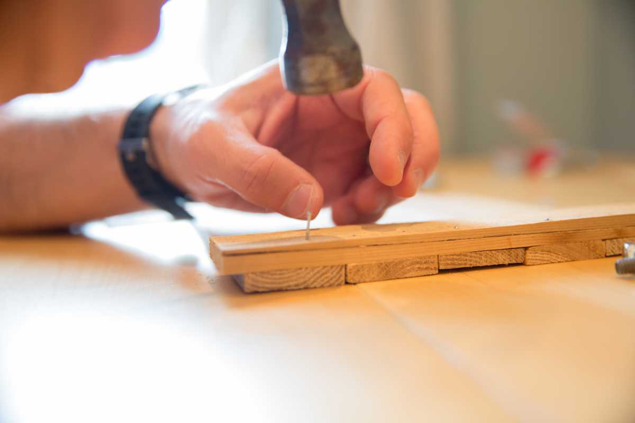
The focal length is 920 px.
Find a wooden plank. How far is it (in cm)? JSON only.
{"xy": [292, 278], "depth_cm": 36.6}
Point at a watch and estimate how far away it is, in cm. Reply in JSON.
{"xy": [143, 153], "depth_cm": 48.9}
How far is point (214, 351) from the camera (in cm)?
31.4
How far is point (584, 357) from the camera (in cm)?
30.1
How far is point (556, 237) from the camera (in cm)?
38.9
